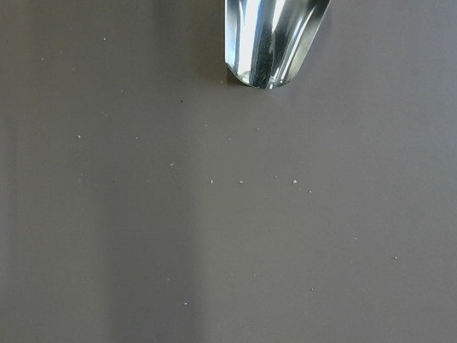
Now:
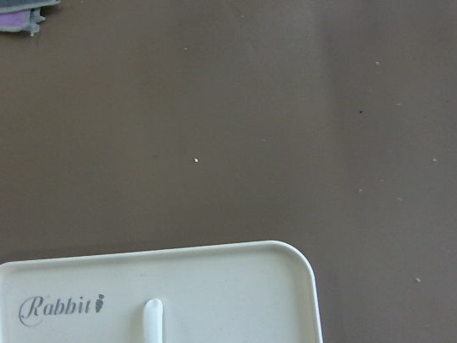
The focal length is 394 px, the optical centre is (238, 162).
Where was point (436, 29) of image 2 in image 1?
out of view
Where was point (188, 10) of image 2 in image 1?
out of view
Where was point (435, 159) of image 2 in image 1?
[105, 39]
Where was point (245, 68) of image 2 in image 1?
out of view
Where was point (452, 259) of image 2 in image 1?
[108, 122]
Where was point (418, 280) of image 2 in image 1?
[79, 137]
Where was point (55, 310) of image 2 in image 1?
out of view
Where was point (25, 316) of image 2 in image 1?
out of view
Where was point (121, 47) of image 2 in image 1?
out of view
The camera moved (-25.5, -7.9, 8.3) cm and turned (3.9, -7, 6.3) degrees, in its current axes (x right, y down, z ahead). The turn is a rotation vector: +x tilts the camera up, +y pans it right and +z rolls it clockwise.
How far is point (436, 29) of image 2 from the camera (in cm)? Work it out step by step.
Same point in image 1: out of view, so can't triangulate
Depth ≈ 33.0 cm
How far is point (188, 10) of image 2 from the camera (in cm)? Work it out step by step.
Same point in image 1: out of view, so can't triangulate
Depth ≈ 36.3 cm
